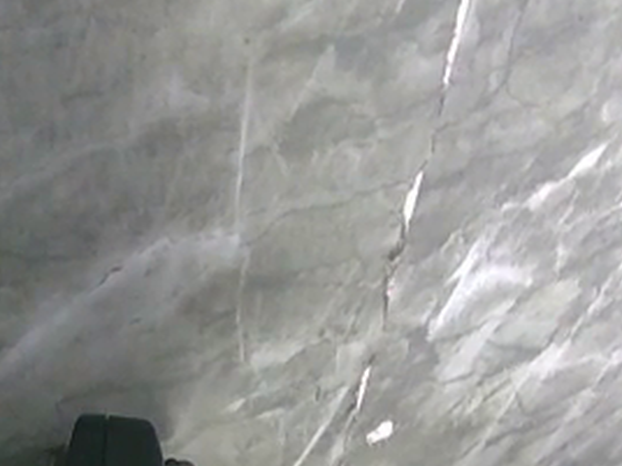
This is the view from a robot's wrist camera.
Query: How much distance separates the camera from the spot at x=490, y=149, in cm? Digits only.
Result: 16.5
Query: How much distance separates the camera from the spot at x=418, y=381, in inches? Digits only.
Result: 7.4
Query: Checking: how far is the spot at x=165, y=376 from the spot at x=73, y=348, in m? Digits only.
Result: 0.019
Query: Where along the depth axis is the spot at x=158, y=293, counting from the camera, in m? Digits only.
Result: 0.138
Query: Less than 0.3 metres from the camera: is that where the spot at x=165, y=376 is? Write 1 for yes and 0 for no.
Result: 1
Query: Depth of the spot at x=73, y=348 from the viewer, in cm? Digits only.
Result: 13.3
